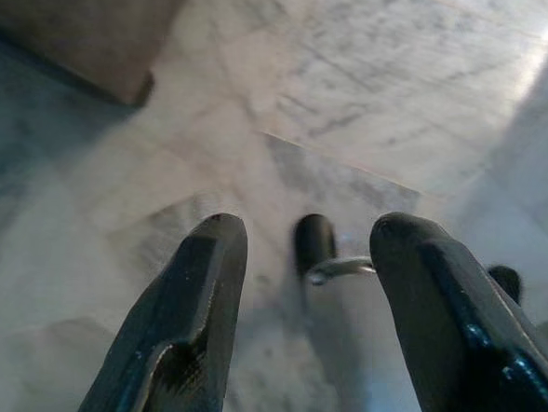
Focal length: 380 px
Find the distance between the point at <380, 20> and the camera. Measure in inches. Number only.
25
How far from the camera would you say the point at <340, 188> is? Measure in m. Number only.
0.65
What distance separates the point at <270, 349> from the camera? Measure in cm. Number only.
65
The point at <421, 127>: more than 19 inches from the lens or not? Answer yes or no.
yes
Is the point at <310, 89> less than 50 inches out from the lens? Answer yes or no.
yes
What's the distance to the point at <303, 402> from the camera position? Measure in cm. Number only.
65
